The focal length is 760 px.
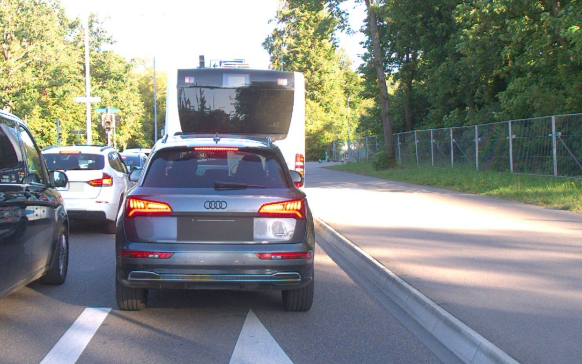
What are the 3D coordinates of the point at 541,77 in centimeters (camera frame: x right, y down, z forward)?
(919, -369, 2841)

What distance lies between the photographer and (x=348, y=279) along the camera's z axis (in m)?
9.10

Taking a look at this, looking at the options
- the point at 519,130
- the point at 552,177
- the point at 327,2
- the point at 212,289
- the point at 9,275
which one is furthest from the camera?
the point at 327,2

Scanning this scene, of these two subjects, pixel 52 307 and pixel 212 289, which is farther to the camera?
pixel 52 307

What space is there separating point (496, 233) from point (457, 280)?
4.09 meters

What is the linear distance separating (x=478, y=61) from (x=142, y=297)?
29.3 metres

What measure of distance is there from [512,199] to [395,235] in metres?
7.38

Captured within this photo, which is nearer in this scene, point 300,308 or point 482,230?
point 300,308

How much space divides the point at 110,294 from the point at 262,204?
238 centimetres

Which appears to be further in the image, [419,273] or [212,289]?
[419,273]

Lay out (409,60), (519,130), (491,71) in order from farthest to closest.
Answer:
(409,60), (491,71), (519,130)

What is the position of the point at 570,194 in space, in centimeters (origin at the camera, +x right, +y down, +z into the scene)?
(622, 26, 1738)

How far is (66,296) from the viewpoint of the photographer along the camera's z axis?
7778mm

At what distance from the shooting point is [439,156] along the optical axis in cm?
4087

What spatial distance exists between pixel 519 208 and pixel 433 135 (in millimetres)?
25665

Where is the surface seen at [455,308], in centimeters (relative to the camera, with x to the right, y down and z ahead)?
(142, 104, 669)

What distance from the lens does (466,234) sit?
12012 millimetres

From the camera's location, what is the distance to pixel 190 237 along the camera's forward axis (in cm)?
652

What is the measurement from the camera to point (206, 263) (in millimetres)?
6419

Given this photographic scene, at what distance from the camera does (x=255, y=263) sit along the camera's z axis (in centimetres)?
645

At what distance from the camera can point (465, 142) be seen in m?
35.2

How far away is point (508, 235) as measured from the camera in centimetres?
1155

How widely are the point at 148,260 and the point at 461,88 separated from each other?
31051 mm
